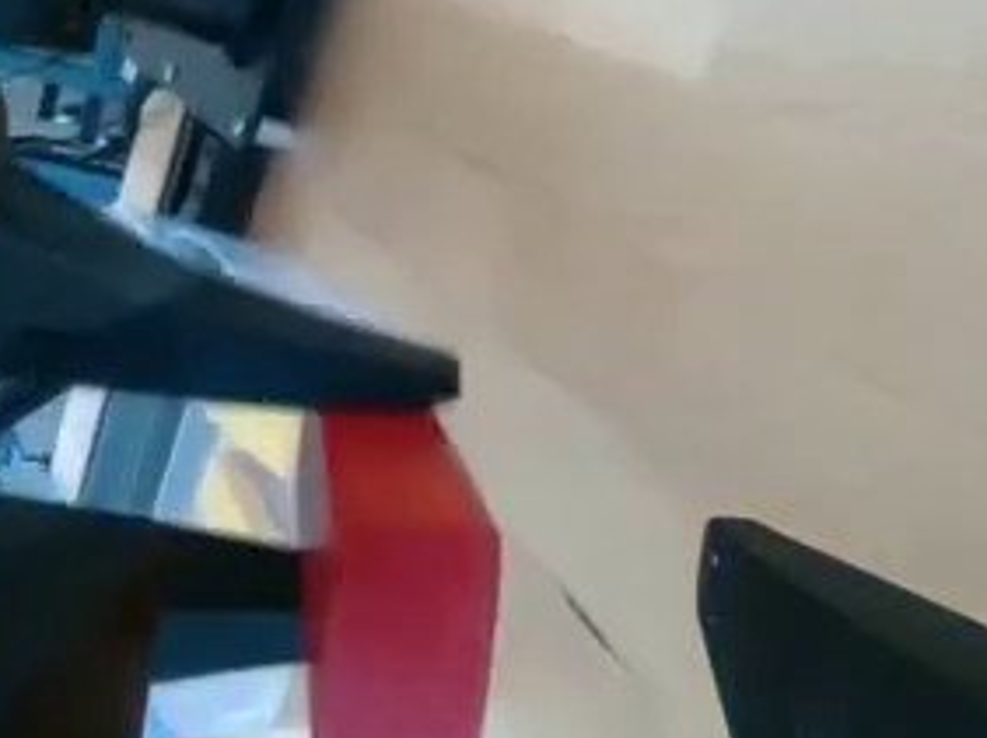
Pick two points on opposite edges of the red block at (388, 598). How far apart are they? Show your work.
True size ≈ 1.8 cm
Endpoints: (309, 598), (498, 598)
Size in the image = 498 − 309 = 189 px
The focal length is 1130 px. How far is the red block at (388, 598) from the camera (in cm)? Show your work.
Distance from the camera = focal length × true size / size in the image = 1130 × 1.8 / 189 = 10.8 cm
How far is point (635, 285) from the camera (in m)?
0.310
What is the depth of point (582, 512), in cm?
31.9
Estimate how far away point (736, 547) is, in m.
0.103
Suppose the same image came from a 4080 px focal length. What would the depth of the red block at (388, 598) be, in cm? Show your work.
Distance from the camera = focal length × true size / size in the image = 4080 × 1.8 / 189 = 38.9 cm
